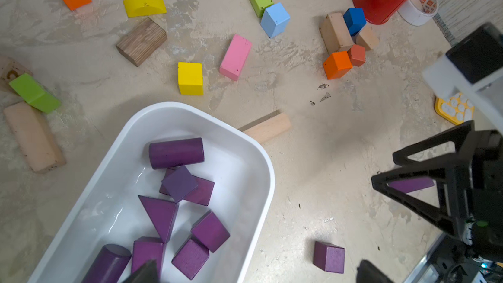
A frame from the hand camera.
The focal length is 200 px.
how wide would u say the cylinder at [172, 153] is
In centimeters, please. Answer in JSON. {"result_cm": 2.8}
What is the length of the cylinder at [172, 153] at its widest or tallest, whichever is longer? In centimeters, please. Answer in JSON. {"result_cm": 5.9}
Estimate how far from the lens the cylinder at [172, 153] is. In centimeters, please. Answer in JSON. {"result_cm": 23.1}
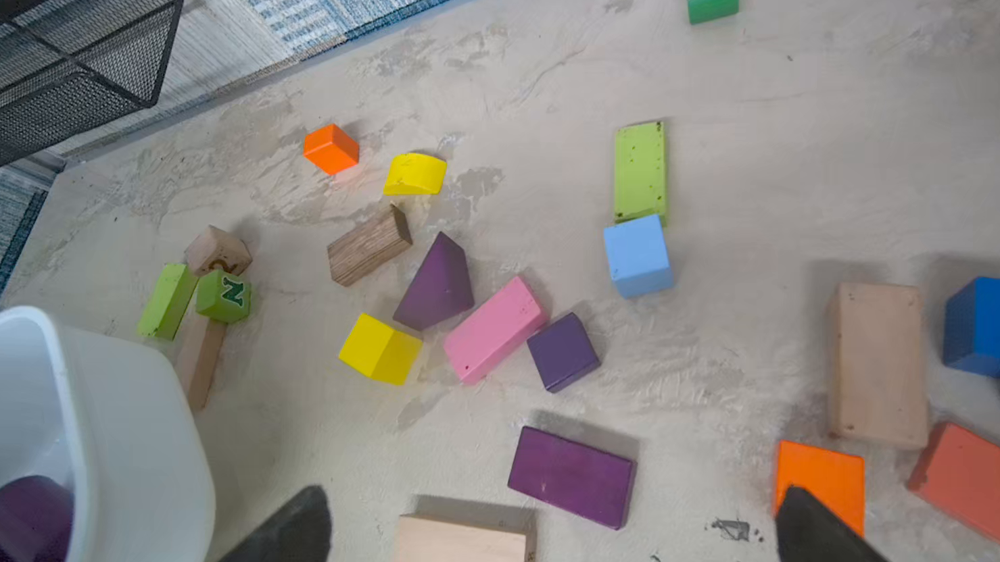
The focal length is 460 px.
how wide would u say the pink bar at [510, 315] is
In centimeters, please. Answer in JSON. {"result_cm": 3.2}
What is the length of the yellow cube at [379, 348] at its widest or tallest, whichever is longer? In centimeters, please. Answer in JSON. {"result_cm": 4.2}
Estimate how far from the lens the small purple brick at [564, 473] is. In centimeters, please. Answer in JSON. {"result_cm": 22.7}
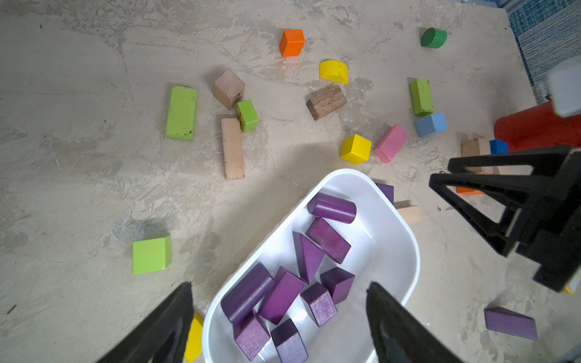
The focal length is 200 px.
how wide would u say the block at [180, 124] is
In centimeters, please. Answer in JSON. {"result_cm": 3.1}
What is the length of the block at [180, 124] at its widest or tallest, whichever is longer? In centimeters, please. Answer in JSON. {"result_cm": 6.2}
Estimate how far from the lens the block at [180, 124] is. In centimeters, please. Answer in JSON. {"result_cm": 24.4}
